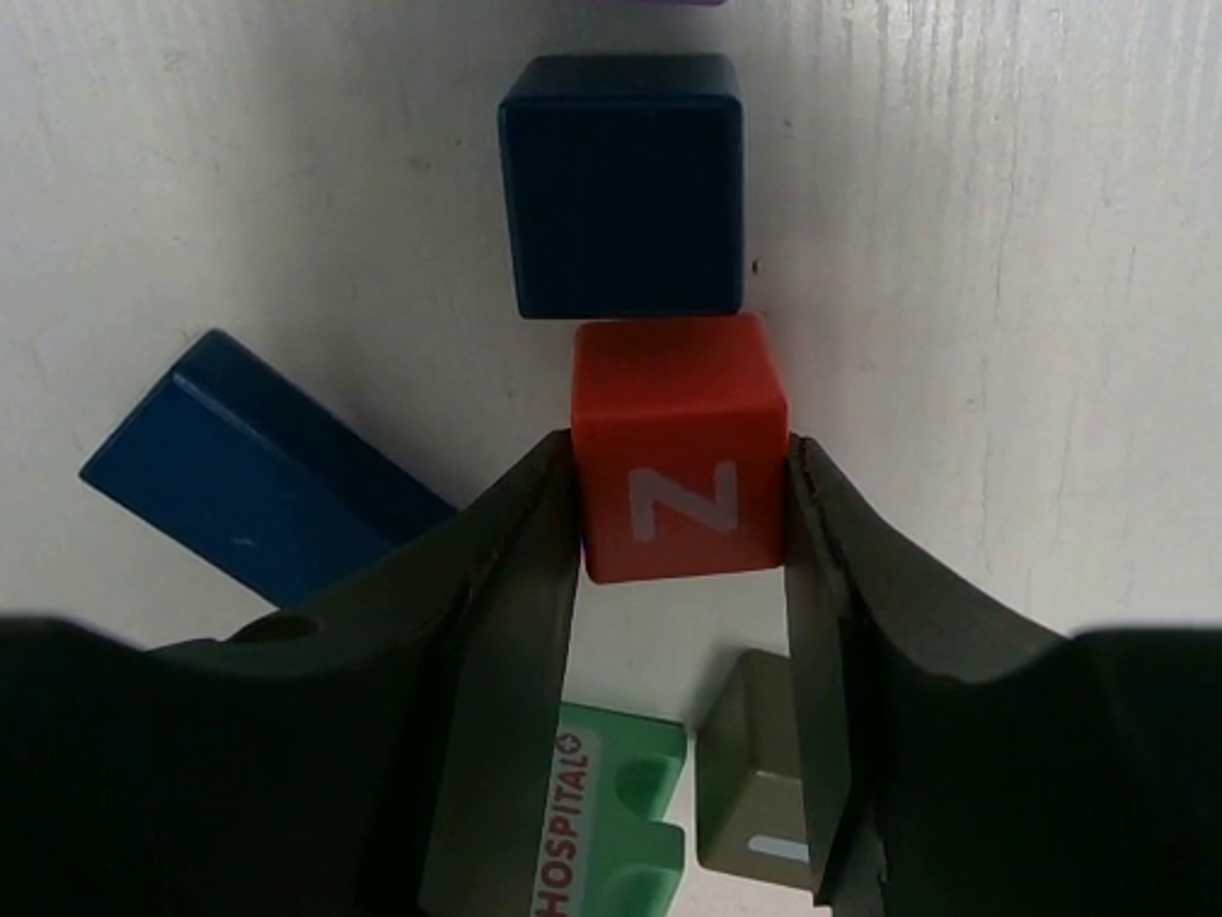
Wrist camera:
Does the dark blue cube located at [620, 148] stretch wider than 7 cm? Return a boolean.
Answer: false
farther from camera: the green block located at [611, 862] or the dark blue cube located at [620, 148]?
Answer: the green block
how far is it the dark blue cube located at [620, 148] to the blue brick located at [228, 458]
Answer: 8.7 cm
